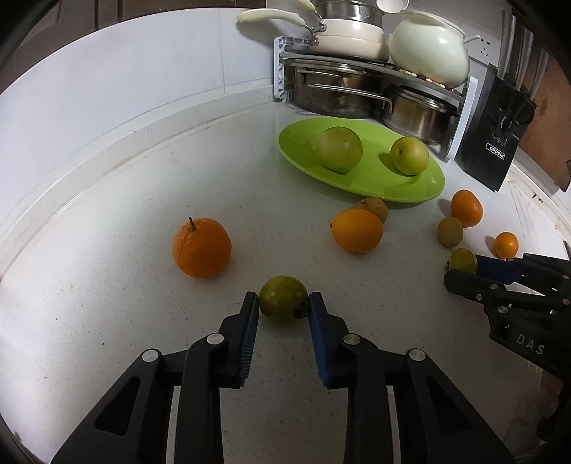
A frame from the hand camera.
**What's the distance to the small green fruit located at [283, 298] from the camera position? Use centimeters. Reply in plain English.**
Measured from the camera, the small green fruit located at [283, 298] is 11.1 centimetres away.

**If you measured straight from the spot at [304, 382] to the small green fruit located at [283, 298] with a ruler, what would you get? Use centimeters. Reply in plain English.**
The estimated distance from the small green fruit located at [283, 298] to the spot at [304, 382] is 5.1 centimetres.

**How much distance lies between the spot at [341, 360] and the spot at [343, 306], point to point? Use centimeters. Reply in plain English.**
The segment joining the spot at [341, 360] and the spot at [343, 306] has a length of 6.7 centimetres.

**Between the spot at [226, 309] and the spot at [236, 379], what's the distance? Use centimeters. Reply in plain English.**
The distance from the spot at [226, 309] to the spot at [236, 379] is 7.4 centimetres.

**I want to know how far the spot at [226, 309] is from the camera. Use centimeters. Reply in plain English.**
The distance between the camera and the spot at [226, 309] comes out to 13.3 centimetres.

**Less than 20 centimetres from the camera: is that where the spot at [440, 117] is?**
no

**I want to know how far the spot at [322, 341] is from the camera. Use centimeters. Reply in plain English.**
From the viewpoint of this photo, the spot at [322, 341] is 8.0 centimetres away.

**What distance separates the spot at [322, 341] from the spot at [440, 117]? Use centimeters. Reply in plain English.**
The direct distance between the spot at [322, 341] and the spot at [440, 117] works out to 44.1 centimetres.

